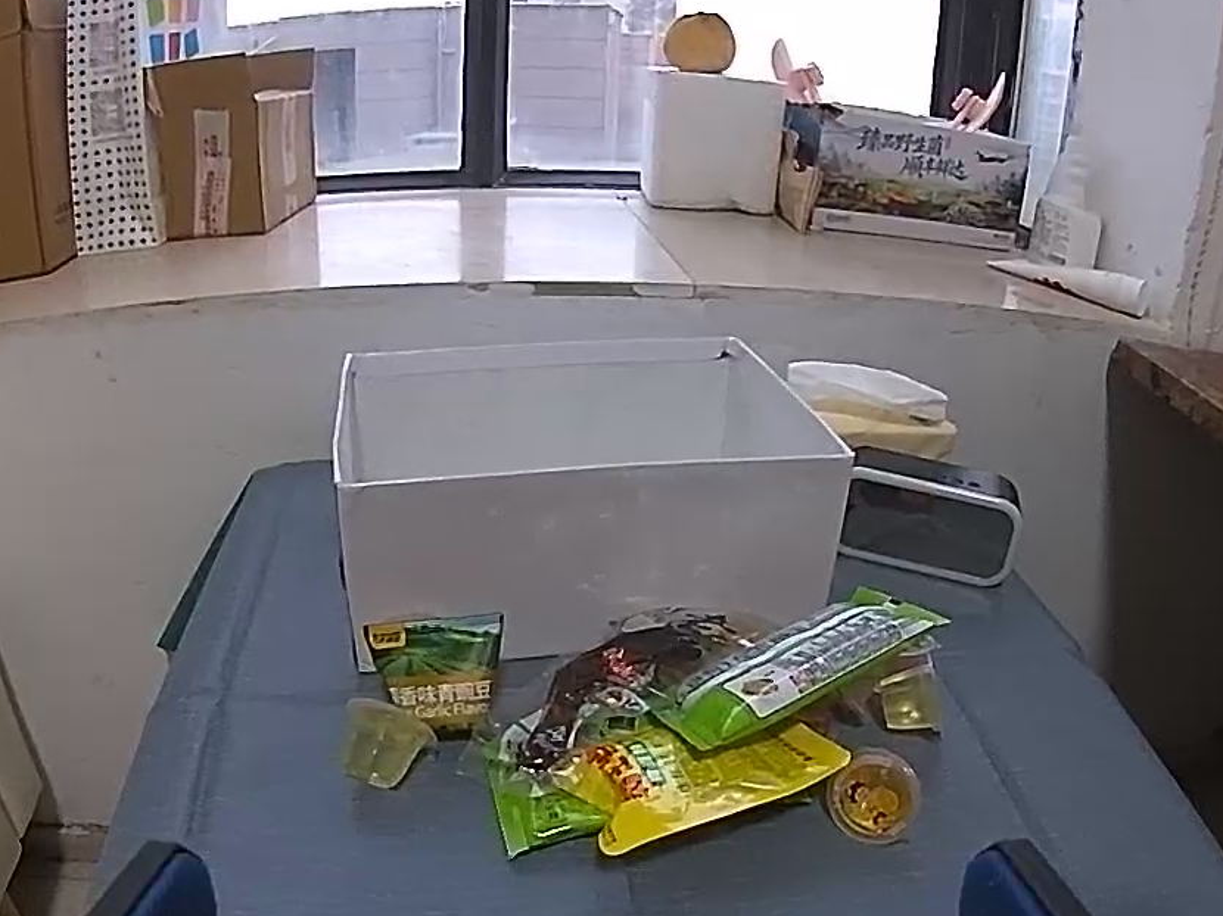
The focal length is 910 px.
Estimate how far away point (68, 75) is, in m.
0.76
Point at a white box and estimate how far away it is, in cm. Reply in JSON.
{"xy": [584, 508], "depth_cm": 47.2}
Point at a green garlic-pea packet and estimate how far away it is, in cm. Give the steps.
Pixel: (439, 667)
Endpoints: (380, 683), (497, 675)
Size in the image = √((497 - 380)² + (683 - 675)²) = 117 px
Physical size ≈ 6.0 cm
Distance from the camera = focal length × physical size / size in the image = 910 × 6.0 / 117 = 46.7 cm
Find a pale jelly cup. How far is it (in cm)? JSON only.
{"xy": [388, 744], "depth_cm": 42.3}
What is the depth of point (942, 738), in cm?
47.1
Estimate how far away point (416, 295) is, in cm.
72.6
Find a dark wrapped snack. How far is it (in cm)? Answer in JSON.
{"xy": [612, 672], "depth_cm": 45.5}
